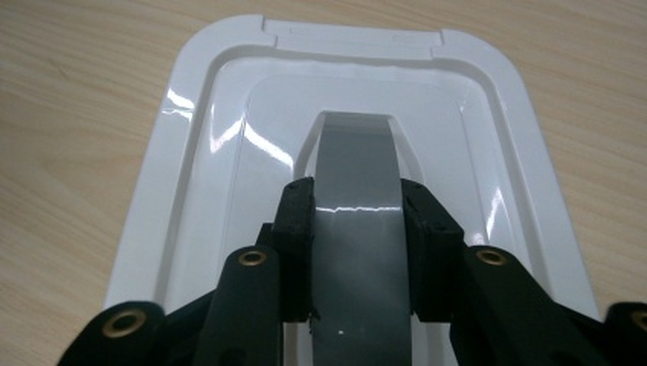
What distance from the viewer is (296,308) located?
77 millimetres

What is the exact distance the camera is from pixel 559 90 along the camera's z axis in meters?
0.20

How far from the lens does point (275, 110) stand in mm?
163

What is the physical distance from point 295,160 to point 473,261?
0.10m

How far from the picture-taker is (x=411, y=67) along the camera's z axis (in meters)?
0.18

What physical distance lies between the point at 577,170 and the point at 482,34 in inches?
4.15

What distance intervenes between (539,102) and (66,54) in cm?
29.0

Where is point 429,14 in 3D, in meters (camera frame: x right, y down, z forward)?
(0.074, -0.116, 0.225)

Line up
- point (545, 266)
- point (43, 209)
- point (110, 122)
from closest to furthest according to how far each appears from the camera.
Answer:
point (545, 266) < point (43, 209) < point (110, 122)

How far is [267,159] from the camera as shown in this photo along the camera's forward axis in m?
0.15

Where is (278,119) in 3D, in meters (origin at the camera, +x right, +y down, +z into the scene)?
(-0.021, -0.031, 0.161)

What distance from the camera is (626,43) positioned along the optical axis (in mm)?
214

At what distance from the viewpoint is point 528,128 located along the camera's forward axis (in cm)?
16.5

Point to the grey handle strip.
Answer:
[354,150]

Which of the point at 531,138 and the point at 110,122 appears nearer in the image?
the point at 531,138

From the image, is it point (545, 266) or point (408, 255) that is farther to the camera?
point (545, 266)

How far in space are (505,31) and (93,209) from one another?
0.27 metres

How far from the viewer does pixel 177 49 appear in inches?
8.23

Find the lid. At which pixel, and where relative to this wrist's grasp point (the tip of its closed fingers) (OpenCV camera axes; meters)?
(206,160), offset (-0.061, -0.019, 0.036)
